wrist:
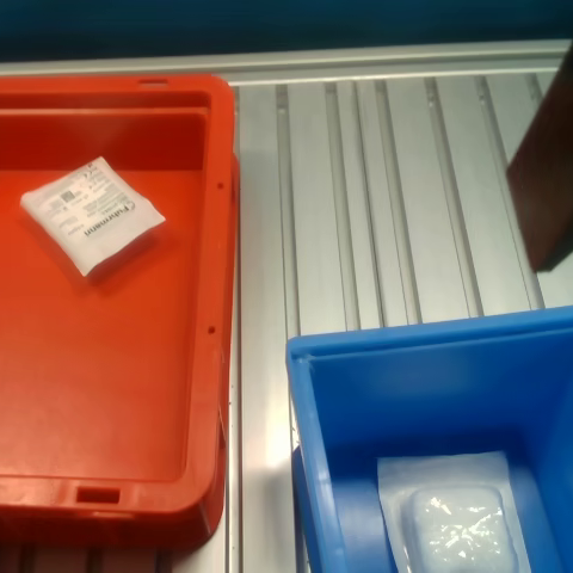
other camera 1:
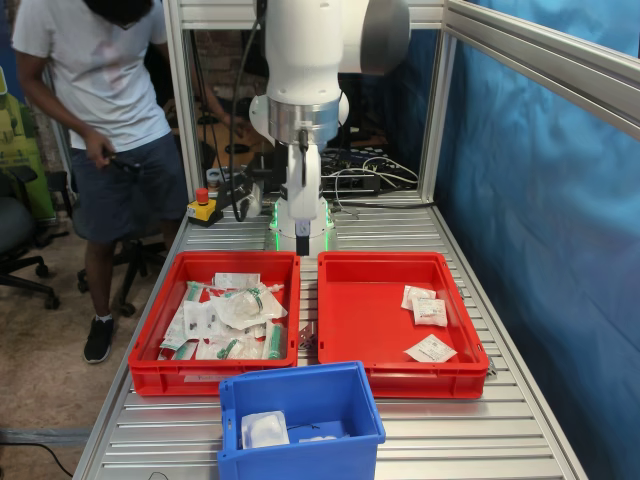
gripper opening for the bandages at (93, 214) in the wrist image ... 66 mm
